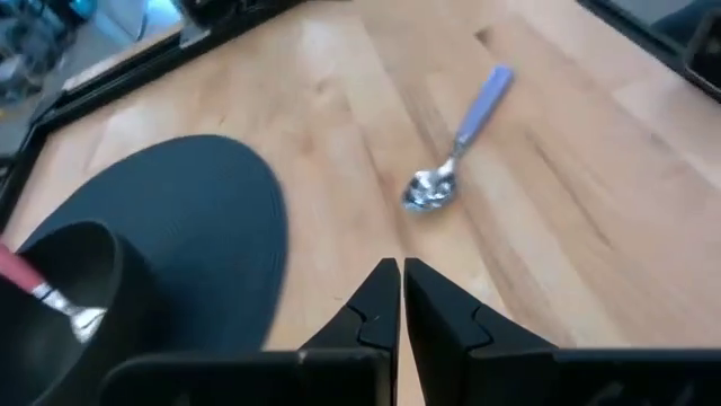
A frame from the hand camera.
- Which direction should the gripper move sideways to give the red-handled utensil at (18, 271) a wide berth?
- right
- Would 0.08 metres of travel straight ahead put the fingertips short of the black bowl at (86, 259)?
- yep
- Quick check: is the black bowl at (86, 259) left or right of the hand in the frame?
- left
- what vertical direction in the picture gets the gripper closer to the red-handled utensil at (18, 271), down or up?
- down
